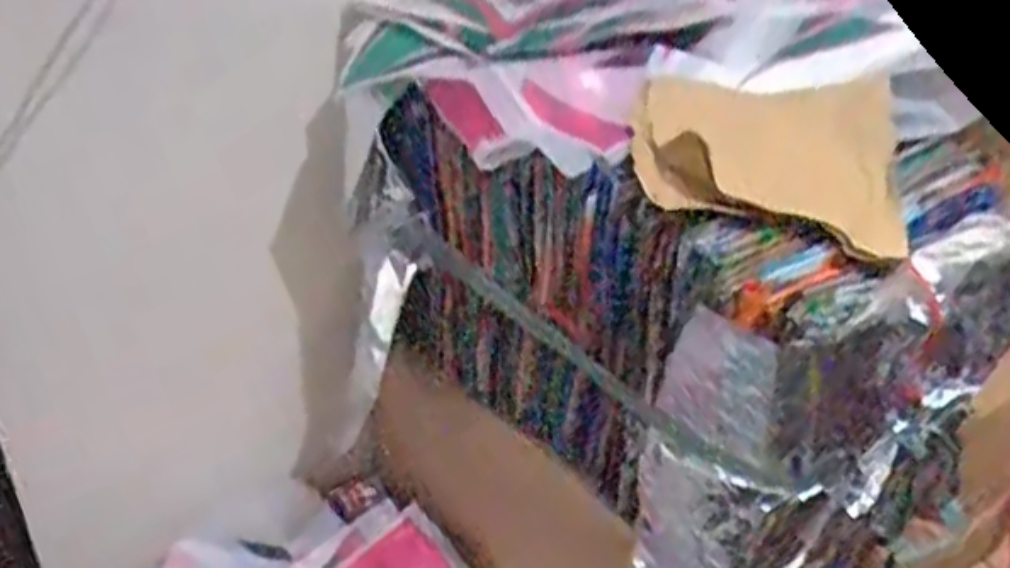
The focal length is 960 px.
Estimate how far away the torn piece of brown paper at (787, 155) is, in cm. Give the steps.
Endpoints: (630, 155), (893, 155)
Actual span ≈ 23.4 cm
Apparent span = 893 − 630 = 263 px
Depth = focal length × actual span ÷ apparent span = 960 × 23.4 ÷ 263 = 85.4 cm
